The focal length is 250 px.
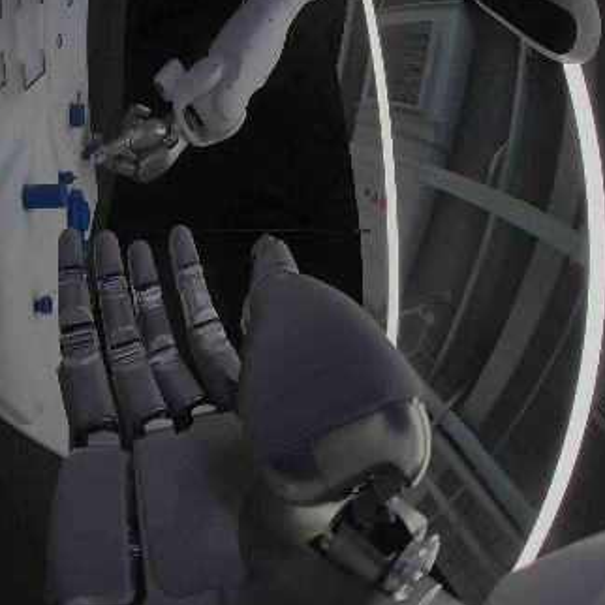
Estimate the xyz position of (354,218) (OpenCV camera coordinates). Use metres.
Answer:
(0.243, -0.301, 1.138)

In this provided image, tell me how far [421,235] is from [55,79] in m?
2.703

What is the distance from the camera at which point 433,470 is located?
7.394 feet

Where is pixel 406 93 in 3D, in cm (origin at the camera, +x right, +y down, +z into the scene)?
(110.9, -160.8, 208.7)

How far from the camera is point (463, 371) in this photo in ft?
7.615

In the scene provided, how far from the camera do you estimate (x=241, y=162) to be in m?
0.830

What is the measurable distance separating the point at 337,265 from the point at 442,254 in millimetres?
1761

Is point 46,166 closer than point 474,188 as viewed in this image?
Yes

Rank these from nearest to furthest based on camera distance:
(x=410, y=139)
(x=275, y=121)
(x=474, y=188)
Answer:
1. (x=275, y=121)
2. (x=474, y=188)
3. (x=410, y=139)

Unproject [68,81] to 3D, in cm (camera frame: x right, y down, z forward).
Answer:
(-26.3, -19.7, 15.9)

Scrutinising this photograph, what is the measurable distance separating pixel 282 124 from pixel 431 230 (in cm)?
201.2

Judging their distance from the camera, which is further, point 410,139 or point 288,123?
point 410,139

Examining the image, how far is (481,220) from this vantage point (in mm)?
1976

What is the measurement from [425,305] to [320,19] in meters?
2.237

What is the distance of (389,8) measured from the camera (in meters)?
1.951

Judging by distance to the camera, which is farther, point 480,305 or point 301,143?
point 480,305

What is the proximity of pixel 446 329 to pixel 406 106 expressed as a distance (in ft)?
5.856

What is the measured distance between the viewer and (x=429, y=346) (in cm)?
250.8

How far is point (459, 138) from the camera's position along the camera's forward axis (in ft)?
6.675

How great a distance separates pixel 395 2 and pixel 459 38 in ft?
2.871

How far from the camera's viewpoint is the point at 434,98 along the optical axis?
186.0 centimetres

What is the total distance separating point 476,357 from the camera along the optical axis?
2.218 meters

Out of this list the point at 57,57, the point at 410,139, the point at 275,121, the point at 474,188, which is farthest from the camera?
the point at 410,139
